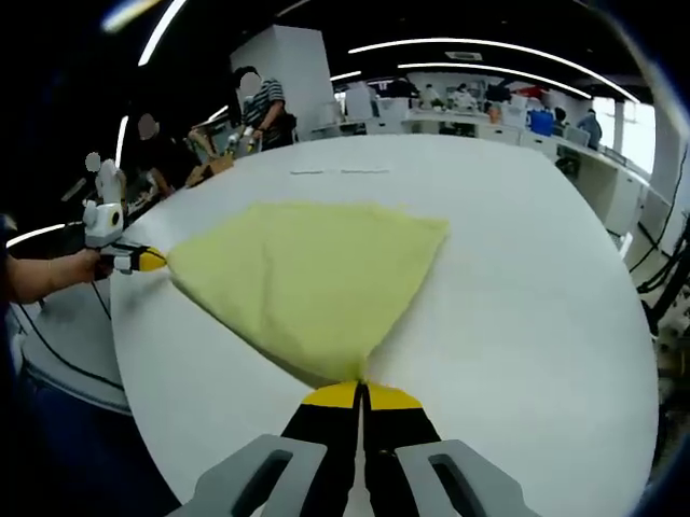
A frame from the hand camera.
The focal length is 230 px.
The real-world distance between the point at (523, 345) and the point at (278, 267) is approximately 235 mm.
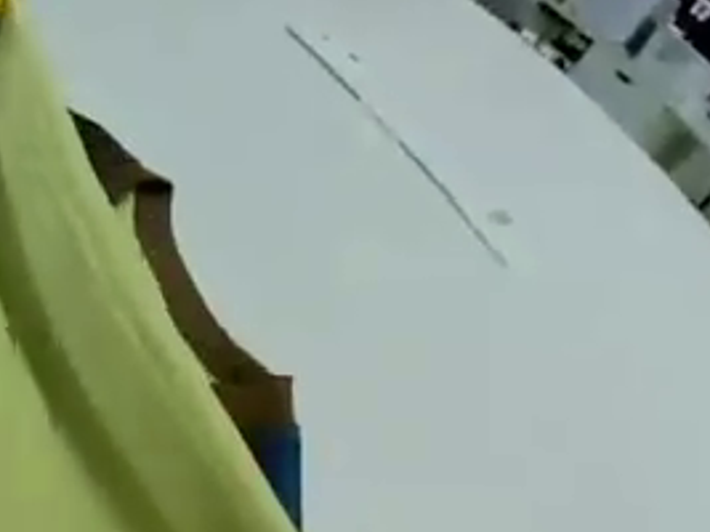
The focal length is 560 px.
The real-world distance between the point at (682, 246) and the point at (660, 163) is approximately 2135 mm.
